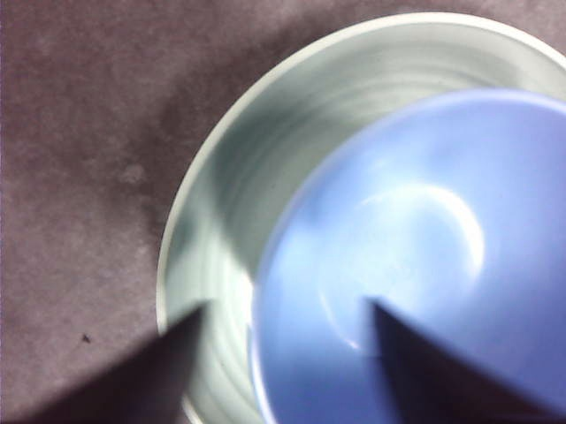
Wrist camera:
**Left or right: which way must the jaws travel to line up with the bowl near (415, 266)? Reply in plain English.**
Easy: right.

**Right or left: which way to slide the gripper toward the plate near (221, 221)? Reply in plain English.**
Left!

**vertical gripper-frame offset to the plate near (221, 221)? Reply in plain English.**
Looks like 0.015 metres up.

**What's the along-axis gap between the gripper tips and the plate near (221, 221)? Reply in plain English.**
The plate near (221, 221) is 0.036 metres ahead.

**How far must the jaws travel forward to reach the level of the bowl near (415, 266)? Reply in plain English.**
0.052 metres.

